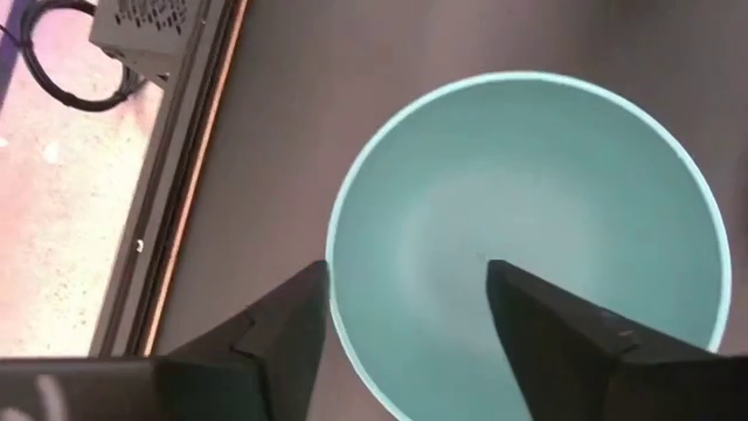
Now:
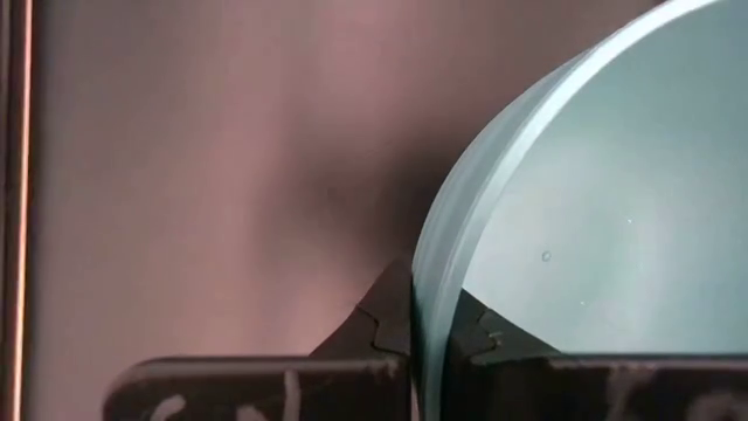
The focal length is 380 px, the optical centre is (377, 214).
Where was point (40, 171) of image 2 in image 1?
[196, 220]
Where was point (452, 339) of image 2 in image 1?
on the gripper
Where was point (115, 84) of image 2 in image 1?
[268, 155]
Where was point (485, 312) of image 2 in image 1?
on the gripper
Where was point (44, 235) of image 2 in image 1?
[187, 275]
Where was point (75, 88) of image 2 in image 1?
[237, 156]
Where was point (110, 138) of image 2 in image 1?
[255, 198]
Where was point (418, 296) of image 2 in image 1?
on the gripper
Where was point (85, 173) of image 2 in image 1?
[230, 225]
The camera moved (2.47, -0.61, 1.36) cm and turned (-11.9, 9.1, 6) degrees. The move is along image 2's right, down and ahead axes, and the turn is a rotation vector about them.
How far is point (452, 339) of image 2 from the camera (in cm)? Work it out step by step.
In image 1: it moves with the camera, so can't triangulate
Depth by eye ≈ 6.6 cm
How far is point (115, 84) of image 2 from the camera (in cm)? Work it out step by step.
In image 1: (268, 155)
Lens distortion: small
Corrected for the turn = (268, 155) rotated by (11.9, -9.1, -6) degrees = (180, 80)
Disparity in x = 180 - 115 = 65 px
Pixels from centre = 180 - 377 = -197 px
Depth = (focal length · move right - pixels from centre · move ahead) / disparity = (380 · 2.47 - (-197) · 1.36) / 65 = (938.6 - (-267.92)) / 65 = 1206.52 / 65 = 18.6 cm
